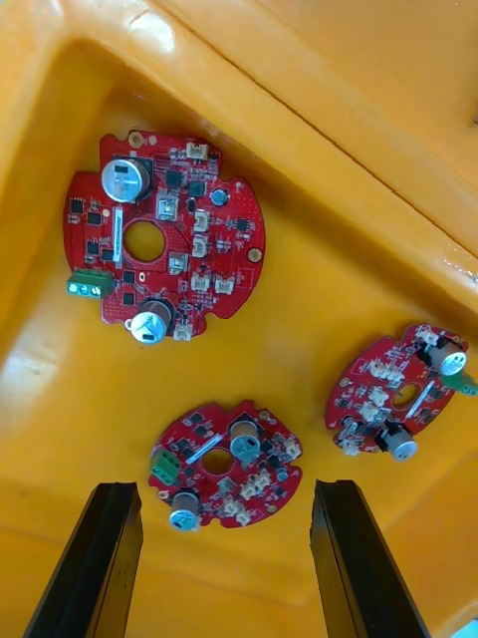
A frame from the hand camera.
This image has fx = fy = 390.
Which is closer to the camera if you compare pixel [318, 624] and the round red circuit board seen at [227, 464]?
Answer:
the round red circuit board seen at [227, 464]
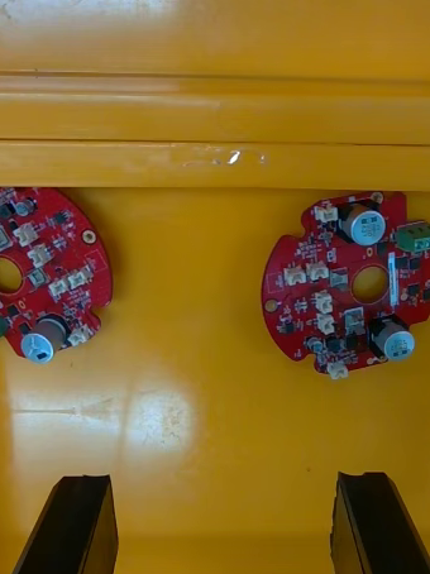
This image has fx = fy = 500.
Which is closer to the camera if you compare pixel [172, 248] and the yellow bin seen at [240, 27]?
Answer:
the yellow bin seen at [240, 27]
